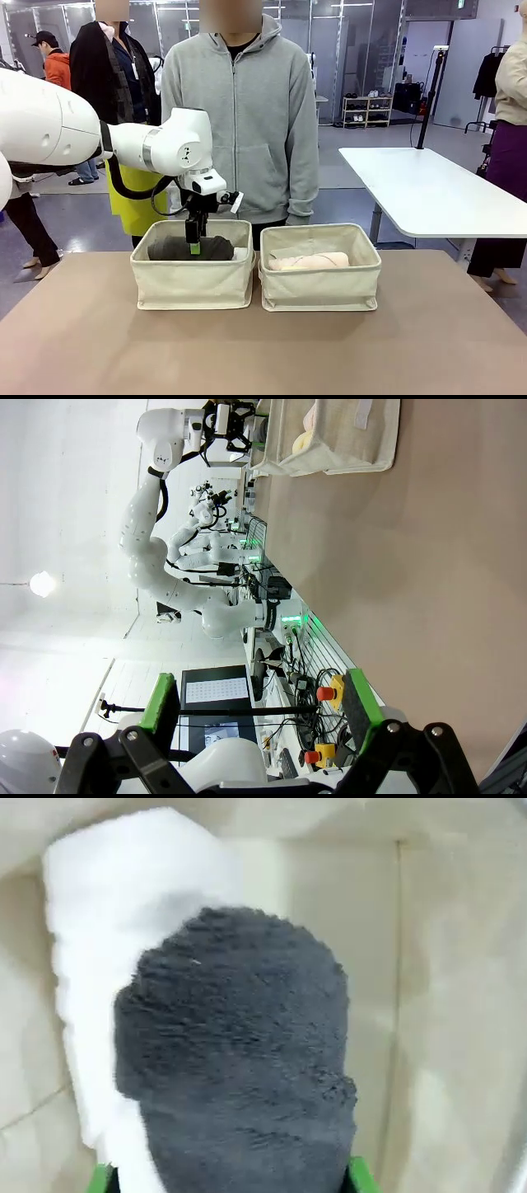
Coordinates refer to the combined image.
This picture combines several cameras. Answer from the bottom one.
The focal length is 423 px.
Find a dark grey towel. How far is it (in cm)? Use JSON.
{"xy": [241, 1122], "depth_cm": 10.4}
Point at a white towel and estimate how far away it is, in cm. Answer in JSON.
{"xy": [112, 923], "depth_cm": 14.5}
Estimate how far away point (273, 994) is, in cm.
9.9
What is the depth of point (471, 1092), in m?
0.161
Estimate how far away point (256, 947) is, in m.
0.096
